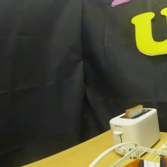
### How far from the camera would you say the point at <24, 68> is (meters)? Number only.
0.939

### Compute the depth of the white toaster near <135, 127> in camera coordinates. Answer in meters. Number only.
0.476

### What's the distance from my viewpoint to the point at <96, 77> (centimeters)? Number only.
104.5

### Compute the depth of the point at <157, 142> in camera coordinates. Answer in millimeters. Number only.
579

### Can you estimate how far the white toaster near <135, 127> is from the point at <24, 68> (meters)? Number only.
0.763

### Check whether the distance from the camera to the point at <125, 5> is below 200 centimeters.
yes

